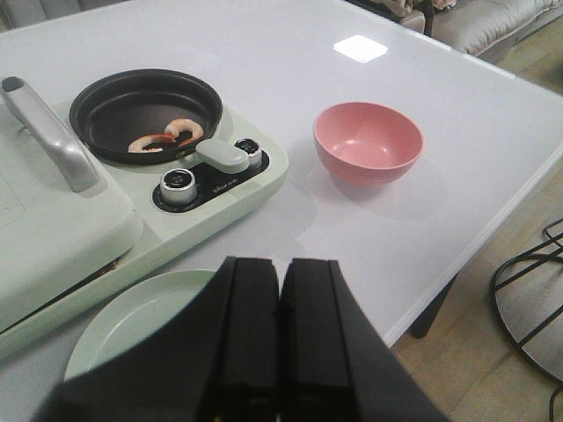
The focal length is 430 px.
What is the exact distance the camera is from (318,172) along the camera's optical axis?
1.826ft

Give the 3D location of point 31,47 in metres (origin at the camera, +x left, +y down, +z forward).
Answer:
(0.410, -0.235, 0.711)

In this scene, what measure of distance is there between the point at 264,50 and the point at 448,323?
1.020 m

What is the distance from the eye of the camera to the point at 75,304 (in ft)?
1.144

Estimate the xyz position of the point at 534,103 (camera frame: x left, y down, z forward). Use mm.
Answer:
(-419, -147, 723)

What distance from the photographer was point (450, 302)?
1390mm

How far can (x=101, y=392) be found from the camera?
0.061m

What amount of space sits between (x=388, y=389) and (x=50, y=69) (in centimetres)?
74.4

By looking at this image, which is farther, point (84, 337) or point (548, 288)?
point (548, 288)

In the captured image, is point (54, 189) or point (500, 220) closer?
point (54, 189)

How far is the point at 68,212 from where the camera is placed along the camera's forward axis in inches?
13.43

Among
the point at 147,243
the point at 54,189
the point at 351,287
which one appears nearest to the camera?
the point at 54,189

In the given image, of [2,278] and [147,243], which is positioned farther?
[147,243]

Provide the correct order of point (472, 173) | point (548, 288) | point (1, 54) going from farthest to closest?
point (548, 288) → point (1, 54) → point (472, 173)

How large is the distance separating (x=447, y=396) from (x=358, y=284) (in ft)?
3.080

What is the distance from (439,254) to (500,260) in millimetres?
1221

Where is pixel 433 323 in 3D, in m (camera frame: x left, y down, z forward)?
(-0.463, 0.404, 1.331)

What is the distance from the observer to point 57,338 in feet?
1.229

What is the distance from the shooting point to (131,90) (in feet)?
1.785

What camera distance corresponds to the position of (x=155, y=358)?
0.070 m

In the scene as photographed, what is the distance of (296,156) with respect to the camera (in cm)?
57.7

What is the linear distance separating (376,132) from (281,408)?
0.530m

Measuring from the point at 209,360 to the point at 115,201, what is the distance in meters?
0.307
